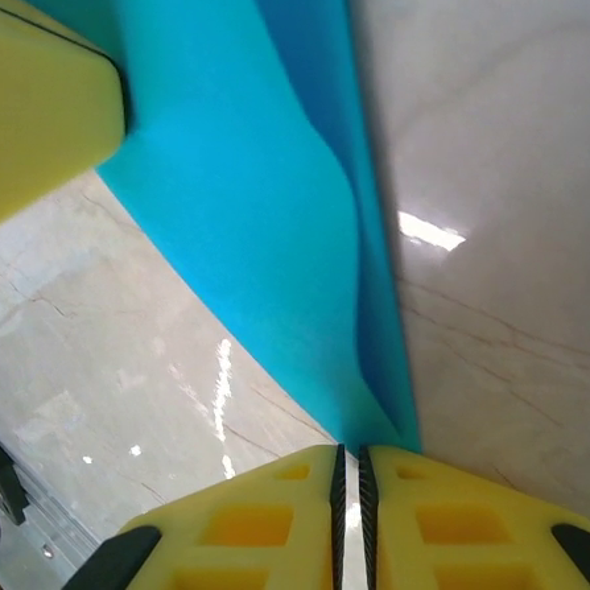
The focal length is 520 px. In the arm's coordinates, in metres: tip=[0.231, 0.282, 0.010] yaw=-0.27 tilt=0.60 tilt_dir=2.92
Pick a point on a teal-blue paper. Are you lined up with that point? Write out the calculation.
Teal-blue paper: pixel (242, 168)
Going straight down, the gripper lands at: (358, 466)
Error right in the picture ≈ -0.019 m
Error up in the picture ≈ 0.052 m
Picture right, in the arm's axes = (cos(yaw), sin(yaw)) = (cos(-0.27), sin(-0.27)) = (0.964, -0.267)
Picture up, in the arm's axes = (-sin(yaw), cos(yaw)) = (0.267, 0.964)
Move = error right × picture right + error up × picture up = -0.019 × (0.964, -0.267) + 0.052 × (0.267, 0.964) = (-0.004, 0.055) m
Goal = tip + move = (0.231, 0.282) + (-0.004, 0.055) = (0.227, 0.337) m
Distance to move = √((-0.004)² + 0.055²) = 0.055 m
Lined up (within 0.02 m)? 0.055 ≥ 0.02, so no
